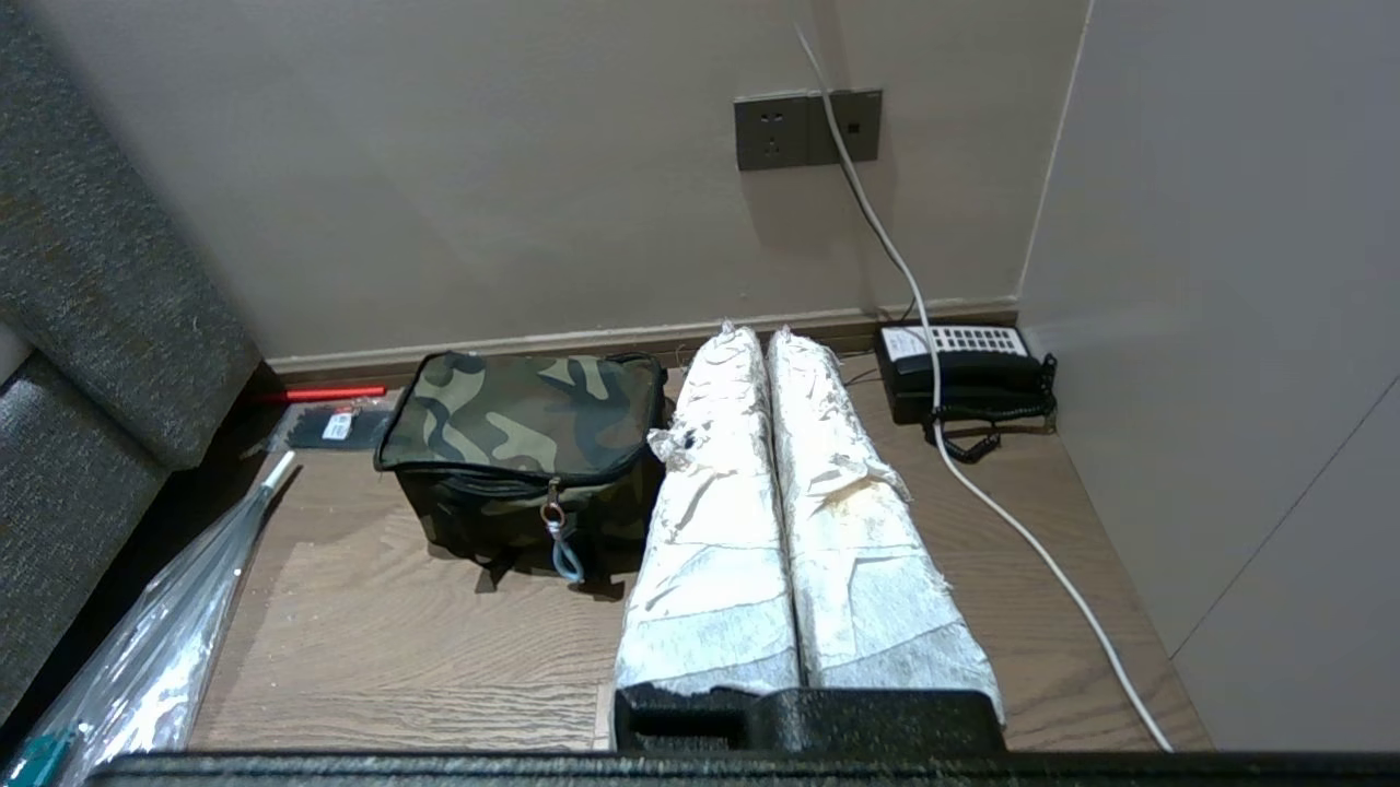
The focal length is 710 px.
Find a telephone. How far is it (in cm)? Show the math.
Pixel: (999, 384)
Opposite edges: (886, 394), (1052, 394)
Apparent size = 1052 − 886 = 166 px
Actual size ≈ 21.7 cm
Distance = focal length × actual size / apparent size = 710 × 21.7 / 166 = 92.8 cm
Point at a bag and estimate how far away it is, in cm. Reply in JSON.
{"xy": [522, 462], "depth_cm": 77.8}
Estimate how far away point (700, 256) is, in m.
0.985
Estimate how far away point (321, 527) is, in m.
0.958
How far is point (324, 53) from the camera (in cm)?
78.8
